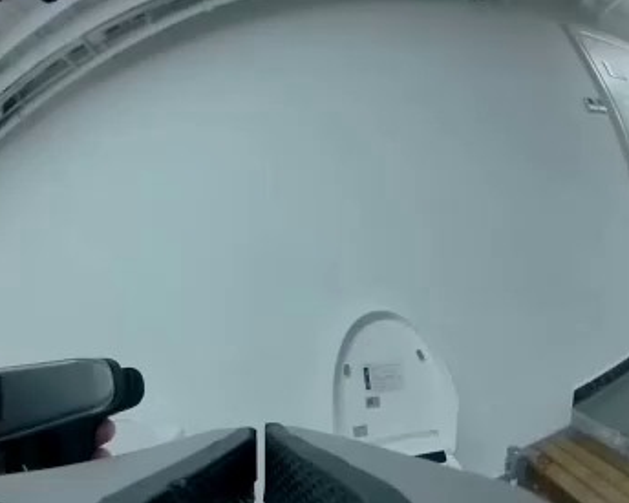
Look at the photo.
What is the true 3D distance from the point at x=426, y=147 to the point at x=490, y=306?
681 mm.

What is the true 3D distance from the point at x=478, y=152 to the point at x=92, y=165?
1750 mm.

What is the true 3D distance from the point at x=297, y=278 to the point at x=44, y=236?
1303 mm.

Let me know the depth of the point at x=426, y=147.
1113 mm.

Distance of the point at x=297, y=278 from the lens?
1024 mm.

